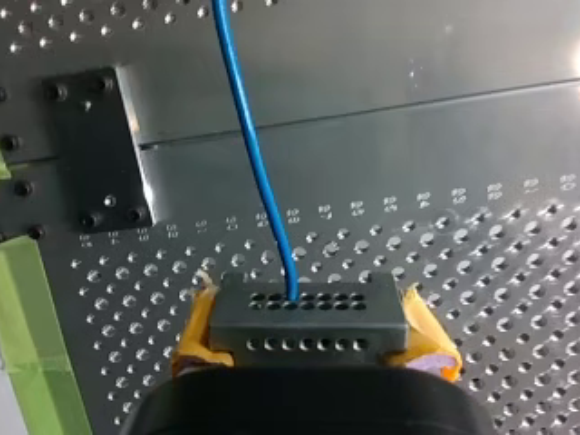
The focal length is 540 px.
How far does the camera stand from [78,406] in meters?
0.396

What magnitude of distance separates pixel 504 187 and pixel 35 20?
29.3 centimetres

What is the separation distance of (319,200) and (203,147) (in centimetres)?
7.8

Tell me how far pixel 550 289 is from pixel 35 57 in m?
0.341

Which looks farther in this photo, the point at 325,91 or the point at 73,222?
the point at 73,222

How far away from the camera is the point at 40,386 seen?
39.6cm

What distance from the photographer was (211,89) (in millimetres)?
326

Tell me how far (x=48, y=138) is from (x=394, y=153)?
0.215m

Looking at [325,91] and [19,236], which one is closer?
[325,91]

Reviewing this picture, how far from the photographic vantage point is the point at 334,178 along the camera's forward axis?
1.081 ft

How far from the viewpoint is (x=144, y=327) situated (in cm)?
37.2

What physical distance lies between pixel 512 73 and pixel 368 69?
0.078 meters

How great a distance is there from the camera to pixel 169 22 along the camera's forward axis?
32.0cm

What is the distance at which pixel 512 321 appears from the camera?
1.102ft

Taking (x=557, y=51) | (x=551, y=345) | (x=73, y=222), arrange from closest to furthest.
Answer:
(x=557, y=51), (x=551, y=345), (x=73, y=222)

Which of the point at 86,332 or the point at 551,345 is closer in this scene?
the point at 551,345

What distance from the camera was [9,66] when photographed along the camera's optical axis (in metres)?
0.340

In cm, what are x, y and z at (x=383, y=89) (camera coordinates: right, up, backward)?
(5.3, 7.3, -31.3)

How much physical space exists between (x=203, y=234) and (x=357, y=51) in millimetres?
146

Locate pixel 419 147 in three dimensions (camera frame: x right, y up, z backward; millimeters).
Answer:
(75, 41, -318)

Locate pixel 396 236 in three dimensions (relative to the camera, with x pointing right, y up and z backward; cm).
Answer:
(6.5, -1.2, -33.3)

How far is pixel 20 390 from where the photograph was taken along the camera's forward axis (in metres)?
0.399

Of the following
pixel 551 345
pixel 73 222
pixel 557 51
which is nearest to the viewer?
pixel 557 51
